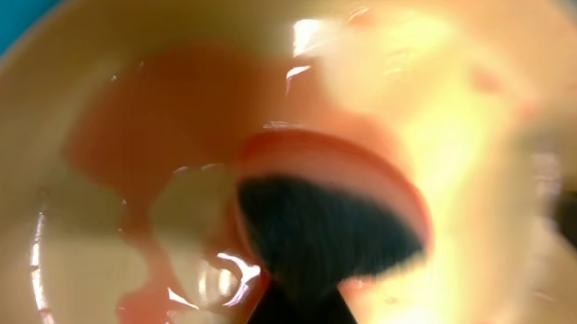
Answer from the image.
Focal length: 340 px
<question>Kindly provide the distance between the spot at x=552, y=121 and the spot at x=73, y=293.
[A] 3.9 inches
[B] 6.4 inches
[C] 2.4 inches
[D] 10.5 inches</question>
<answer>B</answer>
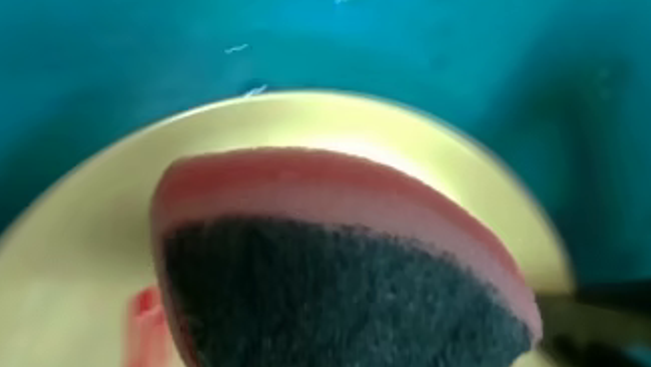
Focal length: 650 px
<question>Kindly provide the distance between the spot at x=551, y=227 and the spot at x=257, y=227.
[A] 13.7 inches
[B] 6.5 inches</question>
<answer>B</answer>
